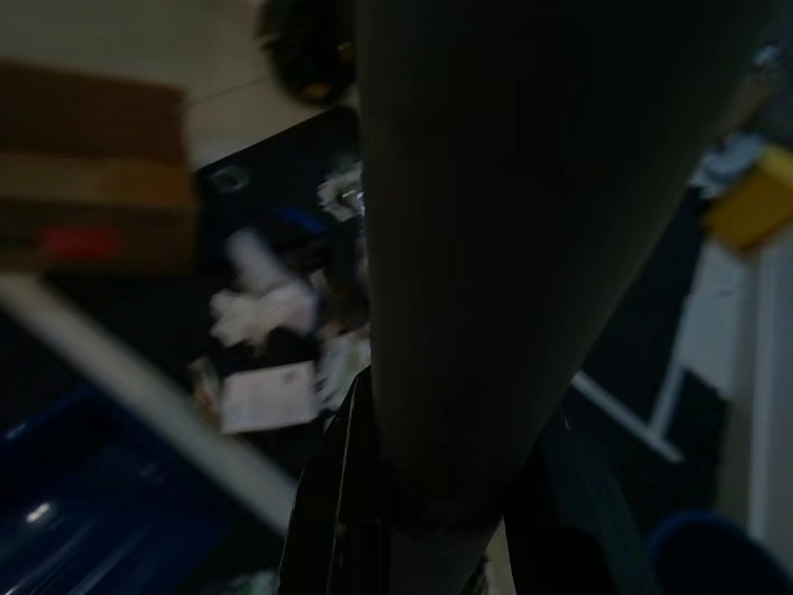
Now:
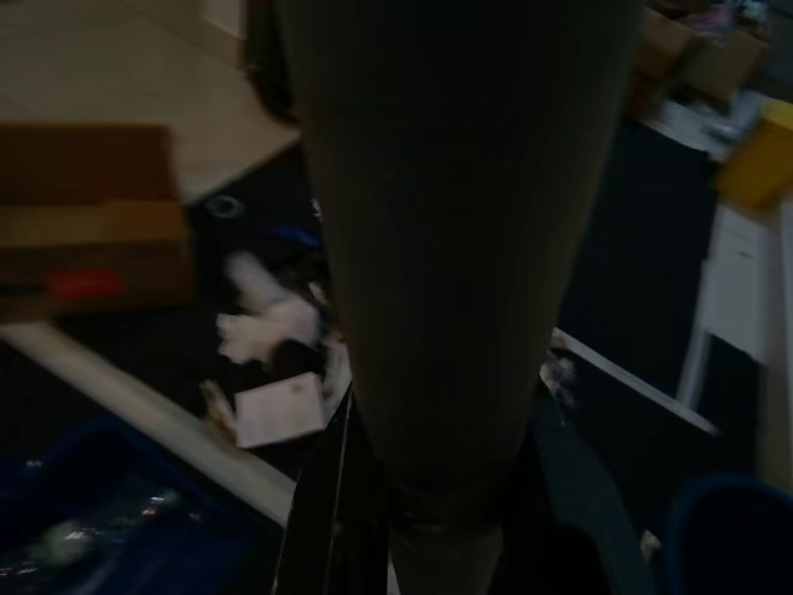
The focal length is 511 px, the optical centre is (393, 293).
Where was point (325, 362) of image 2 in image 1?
[321, 354]
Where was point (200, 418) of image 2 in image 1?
[187, 396]
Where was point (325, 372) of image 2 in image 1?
[319, 364]
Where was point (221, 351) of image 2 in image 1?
[213, 331]
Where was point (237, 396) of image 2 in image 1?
[227, 378]
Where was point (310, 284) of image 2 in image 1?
[315, 272]
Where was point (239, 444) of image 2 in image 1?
[223, 429]
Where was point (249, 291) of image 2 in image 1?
[251, 272]
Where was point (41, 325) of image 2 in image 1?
[28, 281]
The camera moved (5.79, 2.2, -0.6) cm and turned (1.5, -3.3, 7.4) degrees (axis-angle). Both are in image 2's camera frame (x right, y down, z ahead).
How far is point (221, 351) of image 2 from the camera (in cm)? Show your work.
Same point in image 1: (213, 331)
Lens distortion: small
Corrected for the turn = (213, 331) rotated by (-1.5, 3.3, -7.4) degrees = (252, 364)
Disparity in x = 252 - 221 = 31 px
Pixels from centre = 252 - 393 = -141 px
Depth = (focal length * move right - pixels from centre * move ahead) / disparity = (511 * 5.79 - (-141) * (-0.6)) / 31 = (2958.69 - 84.6) / 31 = 2874.09 / 31 = 92.7 cm
